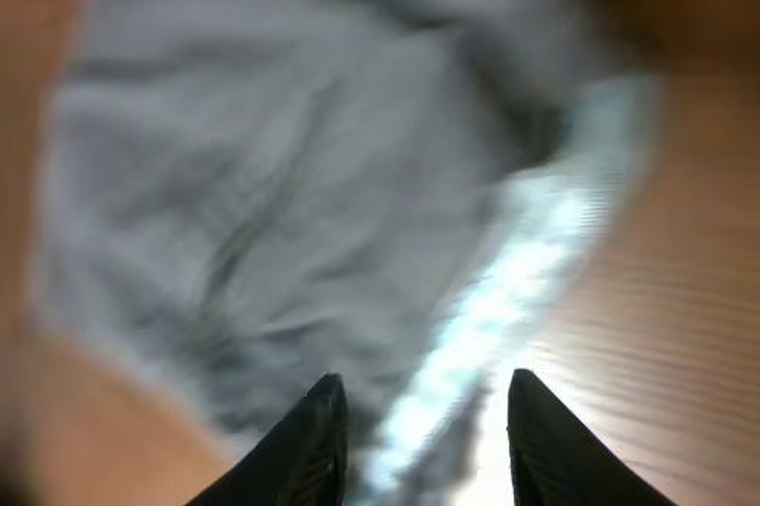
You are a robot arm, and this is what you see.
What left/right and up/down correction puts the grey fabric seen at <304, 102> dead ahead of the jaws? Answer in millimetres.
60 to the left, 28 up
The grey fabric seen at <304, 102> is how far from the camera? Answer in millimetres.
242
